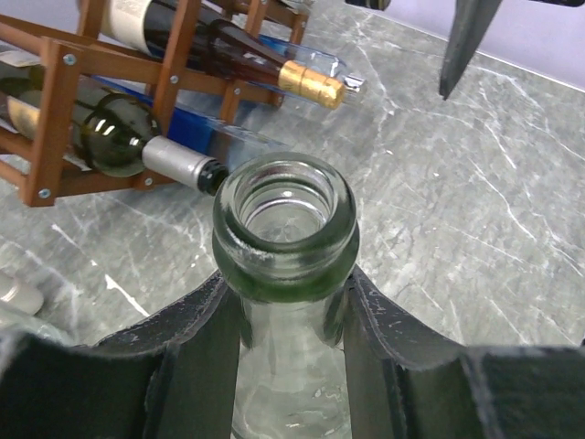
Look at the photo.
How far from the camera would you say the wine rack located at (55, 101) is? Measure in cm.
29.5 cm
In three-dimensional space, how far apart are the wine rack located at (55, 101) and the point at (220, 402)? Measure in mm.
281 mm
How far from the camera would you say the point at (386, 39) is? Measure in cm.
64.5 cm
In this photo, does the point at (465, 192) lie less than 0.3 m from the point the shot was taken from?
no
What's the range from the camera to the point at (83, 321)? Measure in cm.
42.3 cm
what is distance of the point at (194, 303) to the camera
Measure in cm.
9.9 cm
